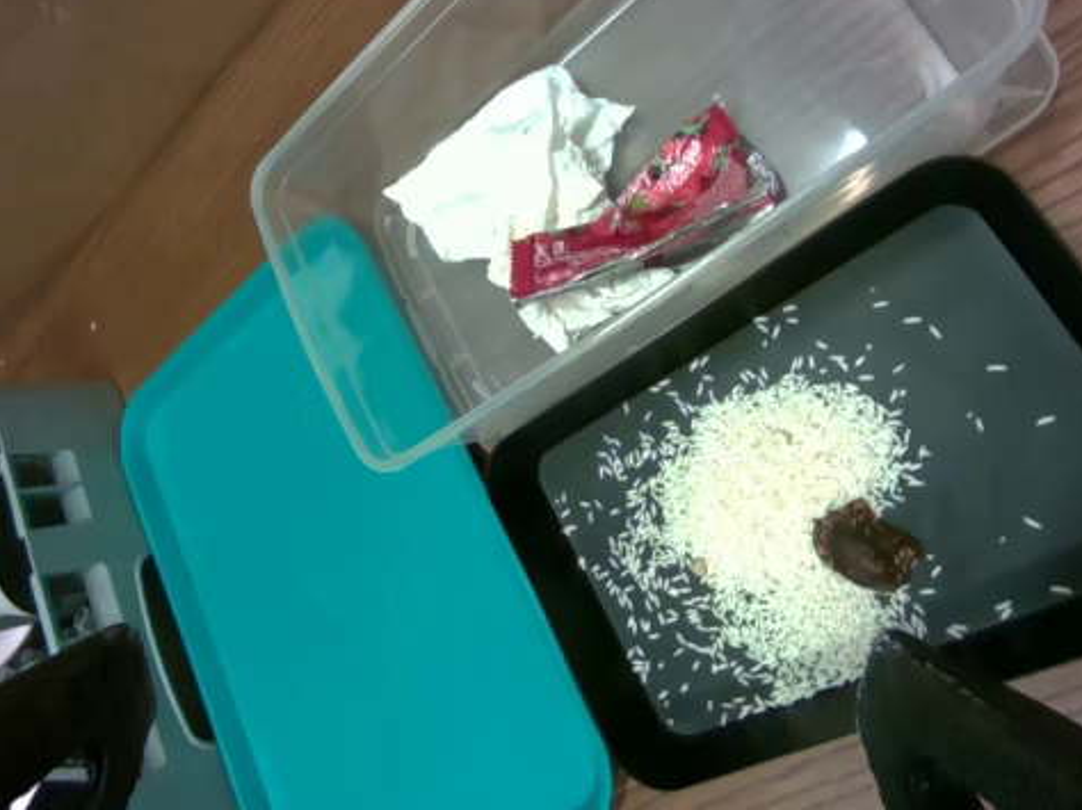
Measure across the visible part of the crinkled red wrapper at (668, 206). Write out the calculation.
True span ≈ 12.1 cm
Edges: (533, 300), (751, 150)
Apparent span = sqrt((751 - 533)^2 + (300 - 150)^2) = 265 px
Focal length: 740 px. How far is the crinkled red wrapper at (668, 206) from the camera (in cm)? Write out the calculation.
Distance from the camera = focal length * true span / apparent span = 740 * 12.1 / 265 = 33.8 cm
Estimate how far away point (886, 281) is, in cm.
32.7
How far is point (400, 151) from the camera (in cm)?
42.7
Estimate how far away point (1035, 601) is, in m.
0.30
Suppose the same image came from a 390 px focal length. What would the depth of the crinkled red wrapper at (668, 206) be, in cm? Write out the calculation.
Distance from the camera = focal length * true span / apparent span = 390 * 12.1 / 265 = 17.8 cm
